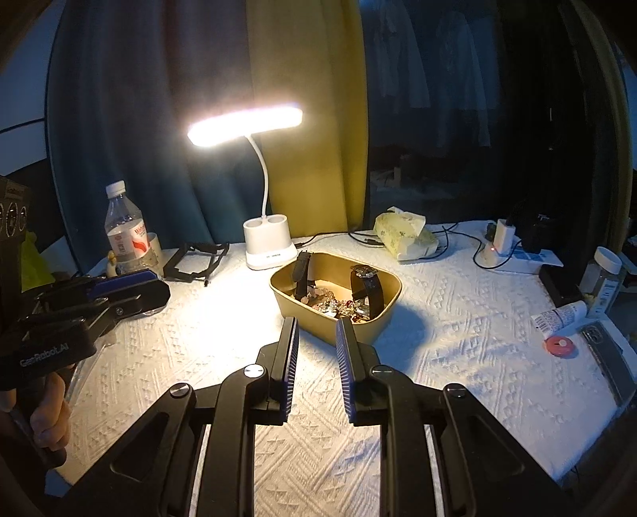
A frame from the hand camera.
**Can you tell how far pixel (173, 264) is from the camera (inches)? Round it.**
18in

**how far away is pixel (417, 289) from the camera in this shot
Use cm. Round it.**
37cm

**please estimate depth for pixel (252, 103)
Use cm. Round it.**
40cm

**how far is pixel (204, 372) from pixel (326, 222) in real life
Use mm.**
407mm

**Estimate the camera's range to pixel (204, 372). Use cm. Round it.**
25cm

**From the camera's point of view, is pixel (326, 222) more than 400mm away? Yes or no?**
yes

